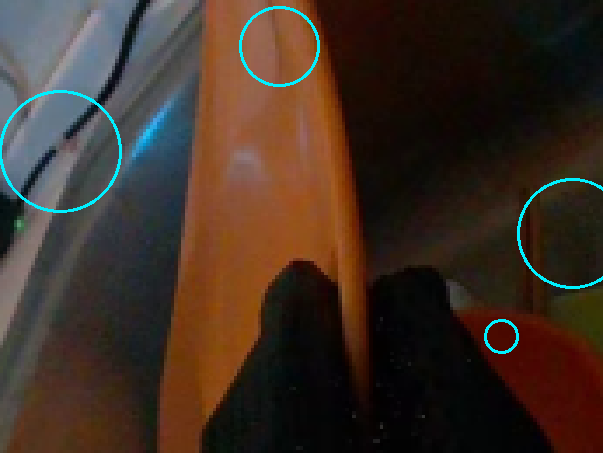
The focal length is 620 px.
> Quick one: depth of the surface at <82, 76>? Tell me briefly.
Close to 0.413 metres.
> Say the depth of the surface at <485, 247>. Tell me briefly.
I'd say 0.313 metres.
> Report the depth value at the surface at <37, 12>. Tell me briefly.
Somewhere near 0.388 metres.
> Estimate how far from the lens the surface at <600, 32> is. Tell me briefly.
Somewhere near 0.276 metres.
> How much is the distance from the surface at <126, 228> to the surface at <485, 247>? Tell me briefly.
Approximately 0.186 metres.
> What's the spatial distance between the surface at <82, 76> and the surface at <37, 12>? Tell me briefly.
I get 0.046 metres.
